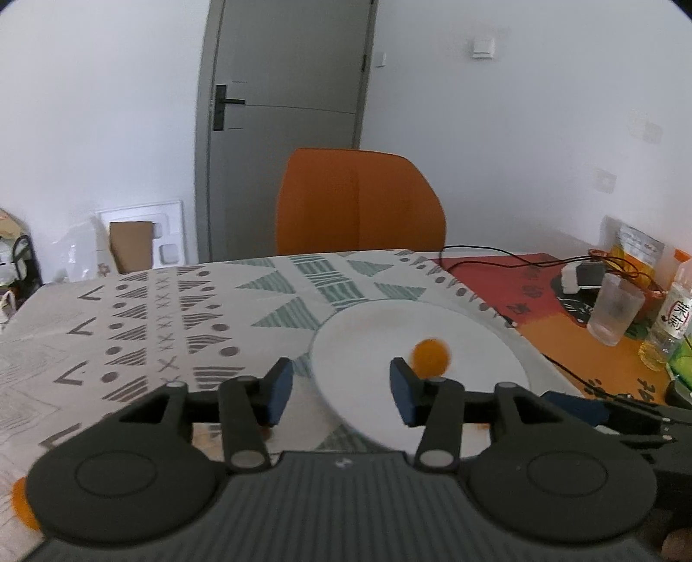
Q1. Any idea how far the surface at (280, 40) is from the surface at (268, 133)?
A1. 0.52 metres

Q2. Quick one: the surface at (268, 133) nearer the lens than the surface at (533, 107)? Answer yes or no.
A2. No

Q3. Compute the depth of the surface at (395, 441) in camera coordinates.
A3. 0.21 metres

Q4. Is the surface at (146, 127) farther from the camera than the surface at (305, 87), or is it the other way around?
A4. The surface at (305, 87)

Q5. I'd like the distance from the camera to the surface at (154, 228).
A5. 1.42 metres

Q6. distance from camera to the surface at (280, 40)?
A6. 1.23 metres

